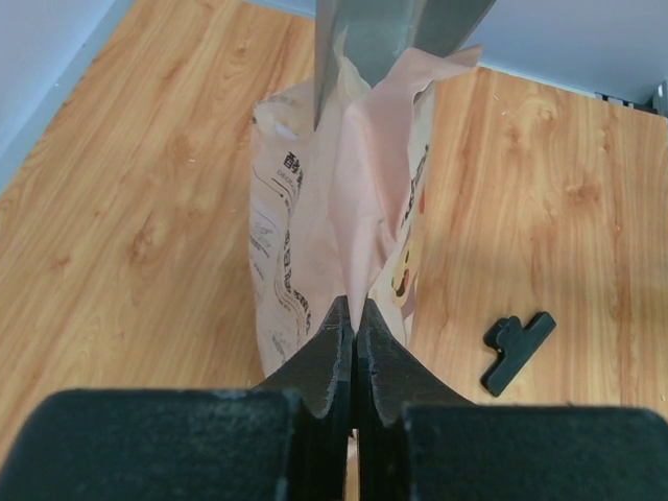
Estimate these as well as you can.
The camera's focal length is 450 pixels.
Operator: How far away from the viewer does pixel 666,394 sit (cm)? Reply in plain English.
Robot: Pixel 666,394 lies at roughly 41.7 centimetres from the camera.
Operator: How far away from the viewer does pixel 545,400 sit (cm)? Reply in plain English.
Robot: Pixel 545,400 lies at roughly 40.9 centimetres from the camera.
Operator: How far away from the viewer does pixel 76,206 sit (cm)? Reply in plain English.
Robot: Pixel 76,206 lies at roughly 46.0 centimetres from the camera.
